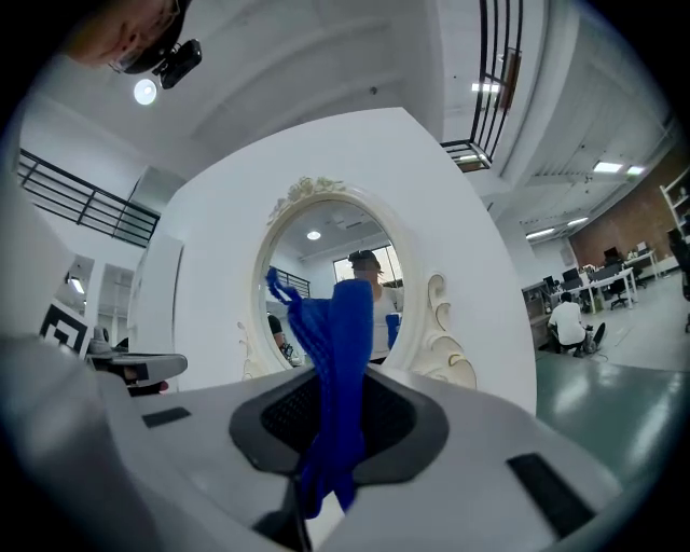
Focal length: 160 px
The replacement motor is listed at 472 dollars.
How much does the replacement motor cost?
The replacement motor costs 472 dollars.
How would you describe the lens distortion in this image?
Strong fisheye distortion with dark corners.
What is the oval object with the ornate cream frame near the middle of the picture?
It is a mirror.
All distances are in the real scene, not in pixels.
dist point (413, 243) to point (249, 220)? No need to be exact.
Roughly 63 cm.
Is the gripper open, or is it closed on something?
The gripper is closed on something it is holding.
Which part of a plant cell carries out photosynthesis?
The chloroplast carries out photosynthesis.
If I'm looking through this camera, how far away is the blue cloth at (335, 377)? No need to be exact.
Roughly 8 cm.
distance camera point (408, 287)
No need to be exact.
Roughly 33 cm.
